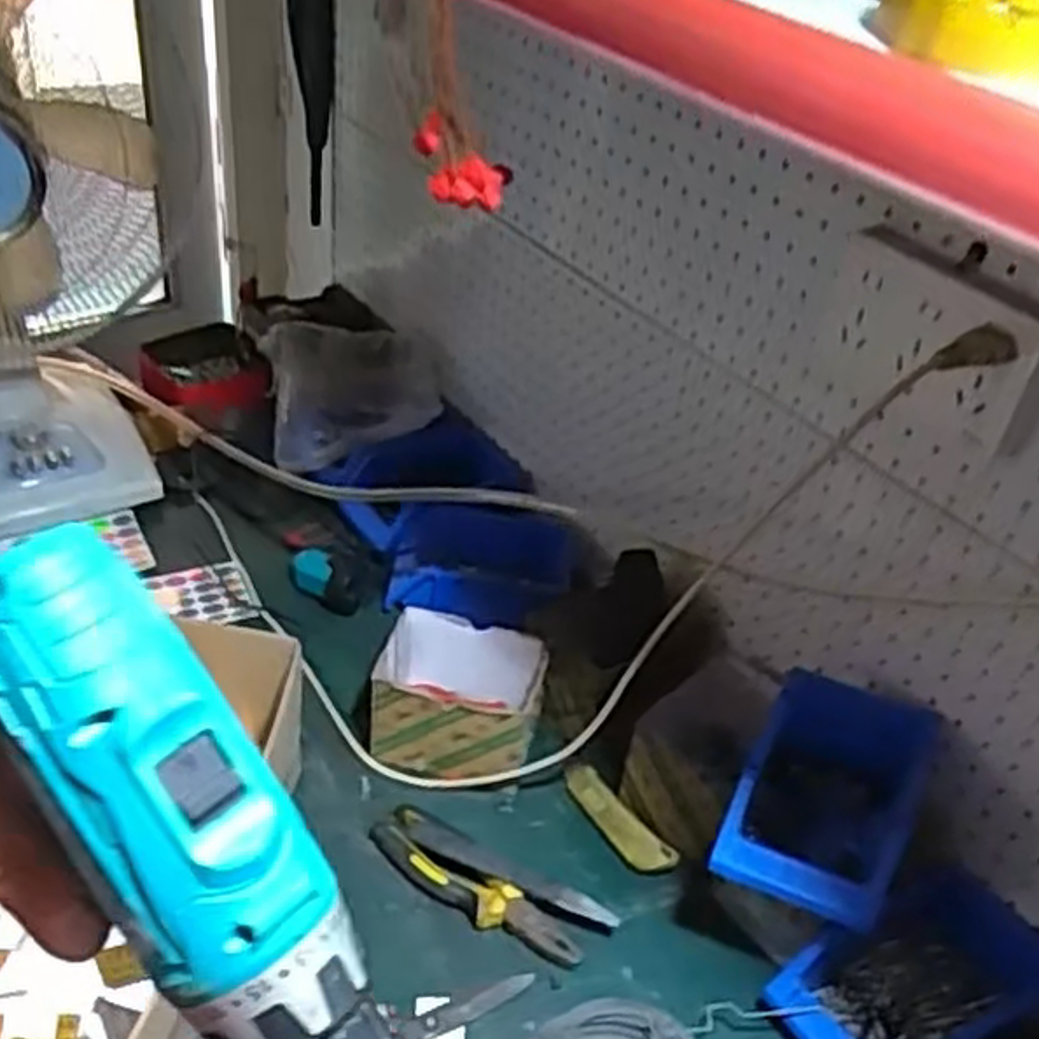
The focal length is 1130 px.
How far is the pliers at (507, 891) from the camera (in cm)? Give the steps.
Edge pixels: (377, 820), (609, 936)
Real size across the view ≈ 20.7 cm
Size in the image = √((609 − 377)² + (936 − 820)²) = 259 px
Depth = focal length × real size ÷ size in the image = 1130 × 20.7 ÷ 259 = 90.3 cm
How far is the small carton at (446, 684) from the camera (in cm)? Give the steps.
Edge pixels: (369, 694), (543, 694)
Real size across the view ≈ 15.3 cm
Size in the image = 543 − 369 = 174 px
Depth = focal length × real size ÷ size in the image = 1130 × 15.3 ÷ 174 = 99.4 cm
